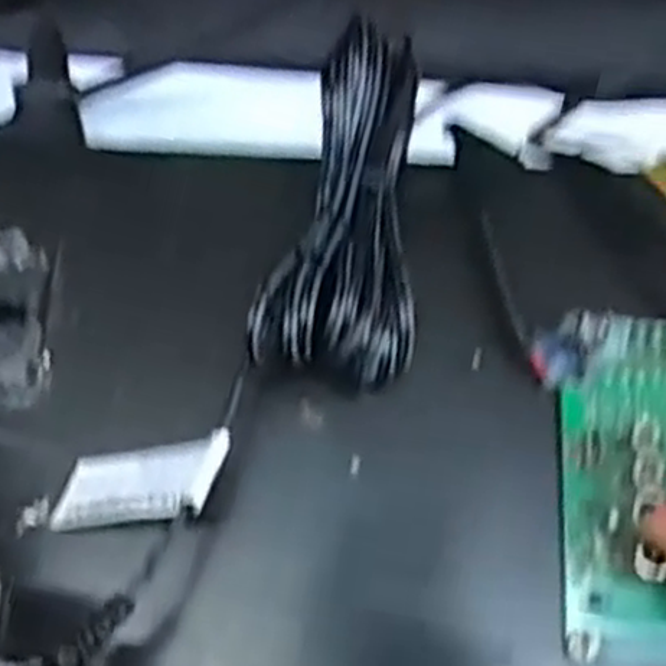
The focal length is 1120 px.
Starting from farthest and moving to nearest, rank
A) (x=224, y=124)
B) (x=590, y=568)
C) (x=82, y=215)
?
1. (x=224, y=124)
2. (x=82, y=215)
3. (x=590, y=568)

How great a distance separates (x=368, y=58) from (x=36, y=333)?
0.355 feet

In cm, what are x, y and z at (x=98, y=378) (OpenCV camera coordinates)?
(-5.9, 1.1, 28.0)

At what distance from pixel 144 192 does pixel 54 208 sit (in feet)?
0.080

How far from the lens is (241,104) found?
13.83 inches

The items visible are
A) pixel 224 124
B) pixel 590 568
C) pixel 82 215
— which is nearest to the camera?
pixel 590 568

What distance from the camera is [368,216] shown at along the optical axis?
0.899ft

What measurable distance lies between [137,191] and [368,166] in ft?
0.209

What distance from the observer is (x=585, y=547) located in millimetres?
266

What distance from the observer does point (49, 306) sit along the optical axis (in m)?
0.285

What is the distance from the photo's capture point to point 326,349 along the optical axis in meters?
0.261

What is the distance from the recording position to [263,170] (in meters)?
0.298

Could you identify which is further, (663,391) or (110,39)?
(110,39)

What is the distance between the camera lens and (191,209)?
29.3 cm

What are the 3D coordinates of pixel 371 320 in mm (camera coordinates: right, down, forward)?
(9, -3, 267)

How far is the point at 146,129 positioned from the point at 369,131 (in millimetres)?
95

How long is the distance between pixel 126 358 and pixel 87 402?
1.5 centimetres

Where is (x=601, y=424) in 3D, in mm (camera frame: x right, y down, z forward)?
(65, 22, 273)

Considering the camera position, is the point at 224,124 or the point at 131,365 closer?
the point at 131,365

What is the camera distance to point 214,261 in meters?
0.290

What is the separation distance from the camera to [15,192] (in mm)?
296

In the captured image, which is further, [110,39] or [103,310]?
[110,39]
